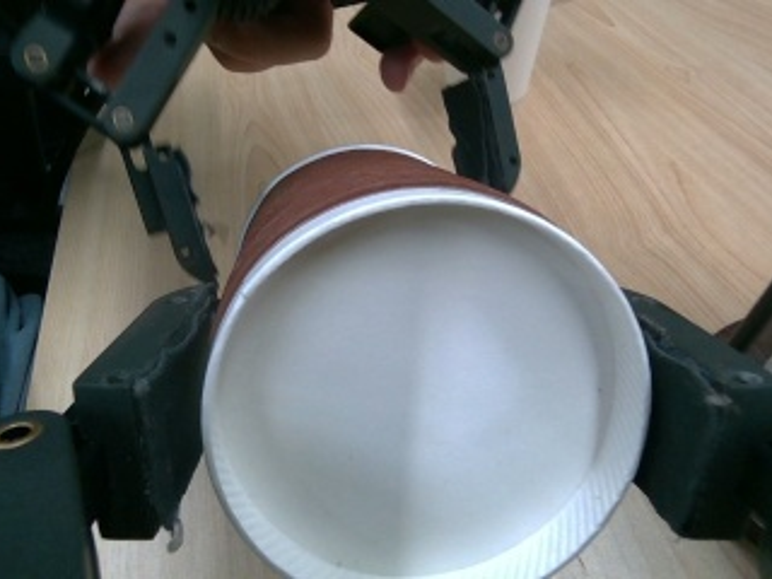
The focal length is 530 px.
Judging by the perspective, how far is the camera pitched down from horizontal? Approximately 52°
